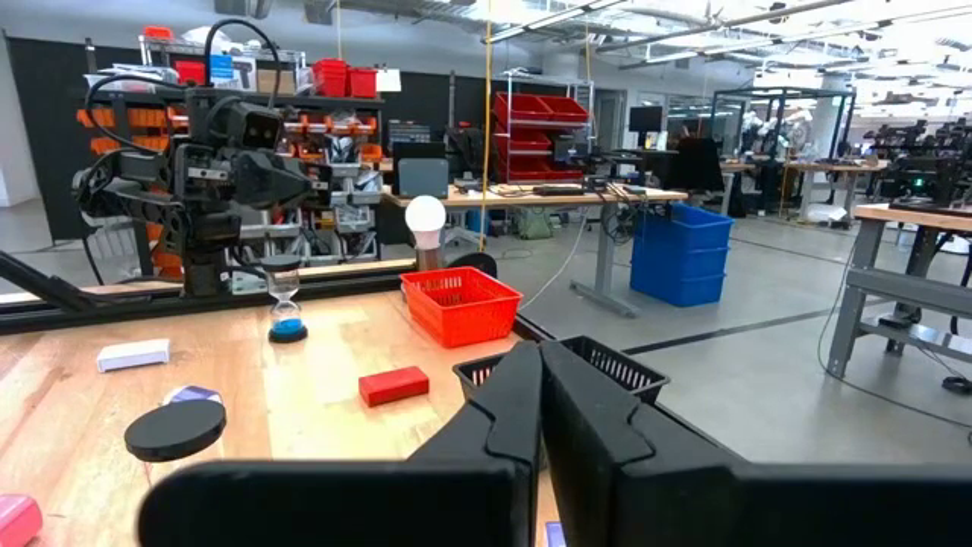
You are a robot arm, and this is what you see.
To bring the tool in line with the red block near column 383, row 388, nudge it left.
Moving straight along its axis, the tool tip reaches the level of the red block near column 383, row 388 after 30 centimeters.
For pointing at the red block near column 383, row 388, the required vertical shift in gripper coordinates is down.
